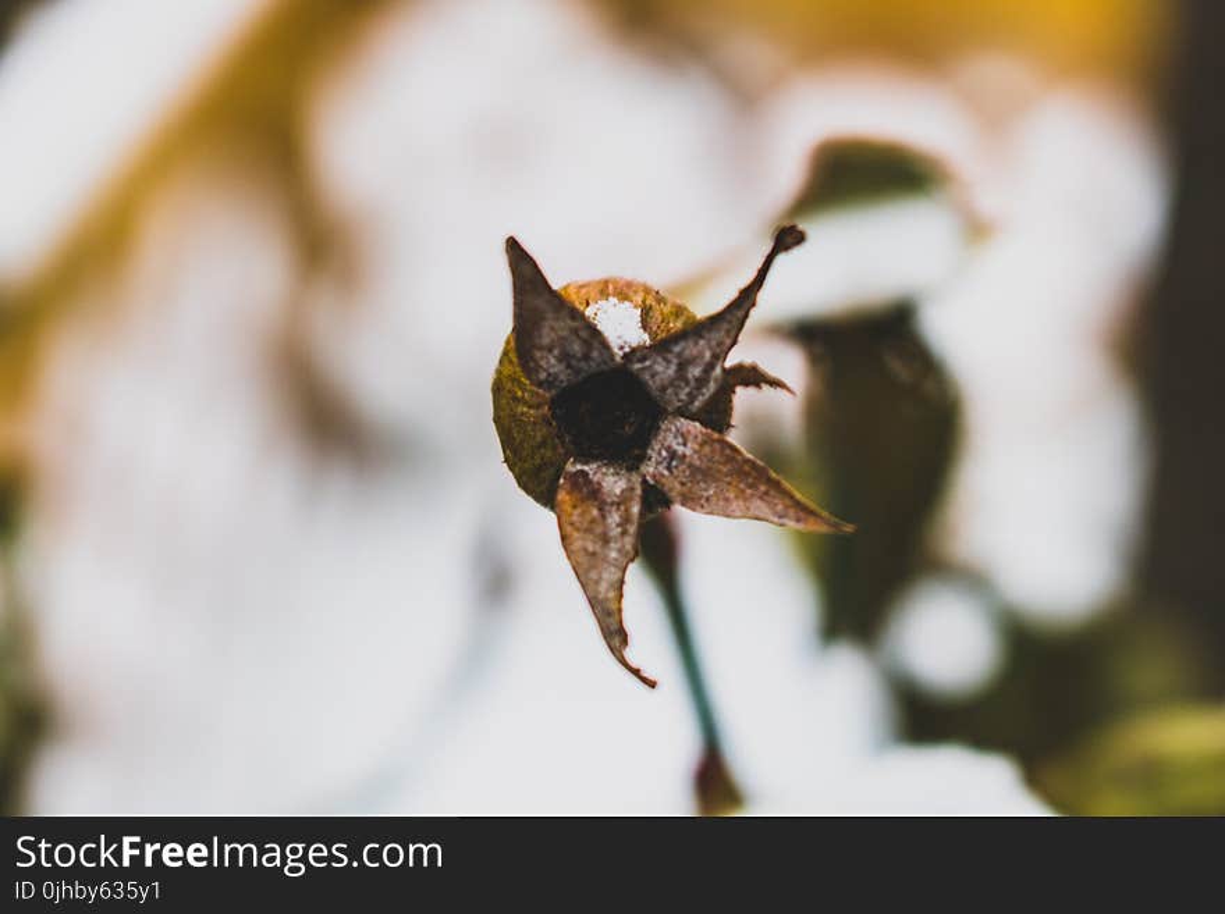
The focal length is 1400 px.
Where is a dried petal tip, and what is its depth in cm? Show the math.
Position in the image: (725, 480)
Opposite edges: (653, 447), (851, 530)
Apparent span = √((851 - 653)² + (530 - 447)²) = 215 px
True span ≈ 1.3 cm
Depth = focal length × true span / apparent span = 1400 × 1.3 / 215 = 8.5 cm
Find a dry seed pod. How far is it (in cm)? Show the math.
Position in the image: (631, 418)
Opposite edges: (510, 238), (652, 685)
Apparent span = √((652 - 510)² + (685 - 238)²) = 469 px
True span ≈ 2.9 cm
Depth = focal length × true span / apparent span = 1400 × 2.9 / 469 = 8.7 cm
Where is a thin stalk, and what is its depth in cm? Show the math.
Position in the image: (699, 694)
Opposite edges: (654, 519), (724, 814)
Apparent span = √((724 - 654)² + (814 - 519)²) = 303 px
True span ≈ 2.5 cm
Depth = focal length × true span / apparent span = 1400 × 2.5 / 303 = 11.6 cm
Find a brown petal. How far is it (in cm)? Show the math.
Position in the image: (602, 540)
Opposite edges: (590, 462), (643, 682)
Apparent span = √((643 - 590)² + (682 - 462)²) = 226 px
True span ≈ 1.4 cm
Depth = focal length × true span / apparent span = 1400 × 1.4 / 226 = 8.7 cm
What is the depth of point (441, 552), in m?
0.148
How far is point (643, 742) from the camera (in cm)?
13.8
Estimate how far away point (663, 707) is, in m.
0.138
